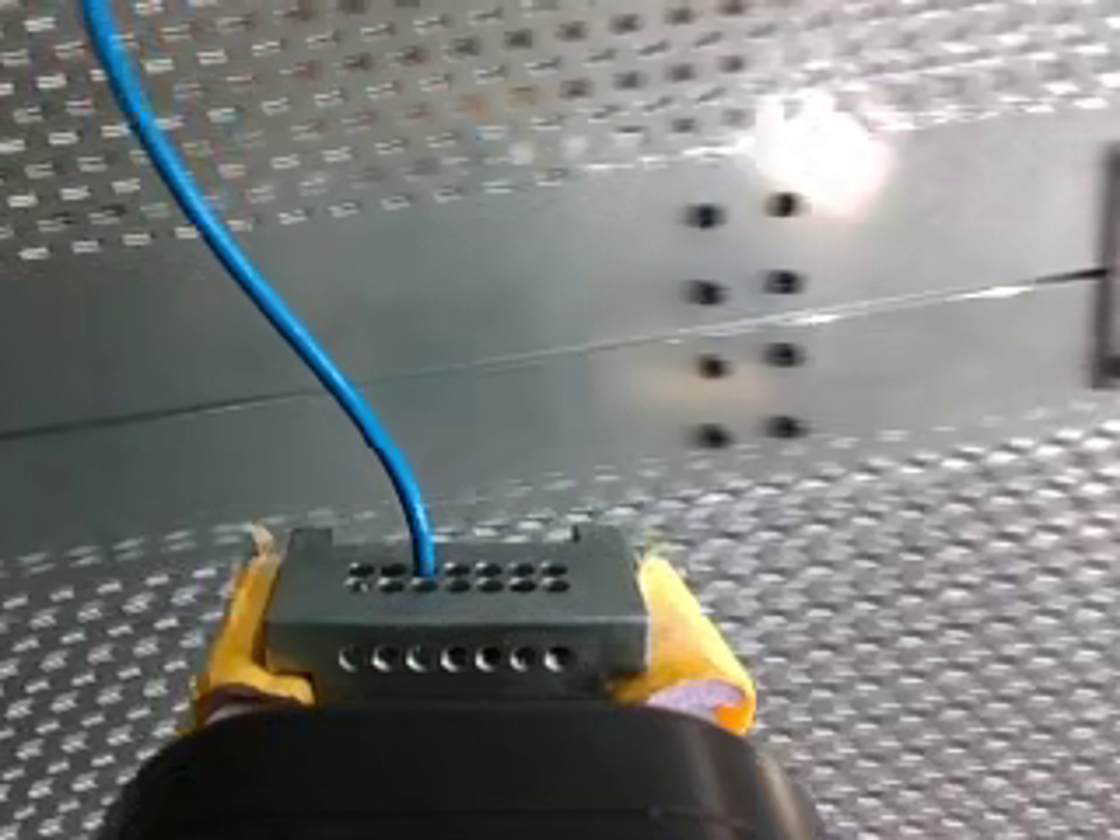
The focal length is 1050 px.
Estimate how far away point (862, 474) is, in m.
0.445
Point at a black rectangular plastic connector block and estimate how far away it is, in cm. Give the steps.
Location: (523, 628)
Edges: (267, 616), (645, 612)
Size in the image = sqrt((645 - 267)^2 + (616 - 612)^2) = 378 px
Real size ≈ 3.9 cm
Distance from the camera = focal length * real size / size in the image = 1050 * 3.9 / 378 = 10.8 cm
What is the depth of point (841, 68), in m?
0.398
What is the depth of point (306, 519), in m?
0.441
